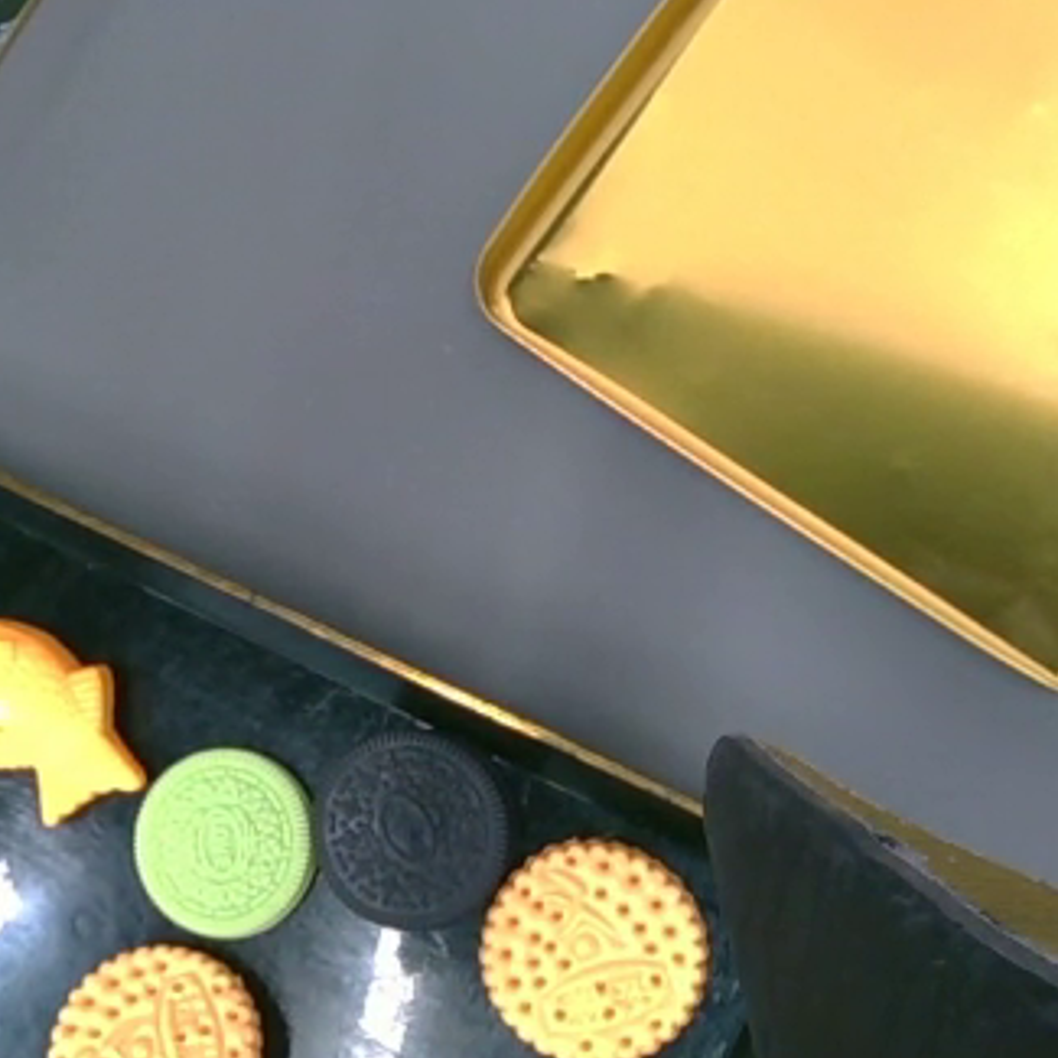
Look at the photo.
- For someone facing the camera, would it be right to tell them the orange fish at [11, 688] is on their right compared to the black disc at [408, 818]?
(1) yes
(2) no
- 1
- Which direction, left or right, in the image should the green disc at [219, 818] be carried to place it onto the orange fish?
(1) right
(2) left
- 2
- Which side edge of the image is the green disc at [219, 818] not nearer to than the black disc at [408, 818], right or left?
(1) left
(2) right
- 2
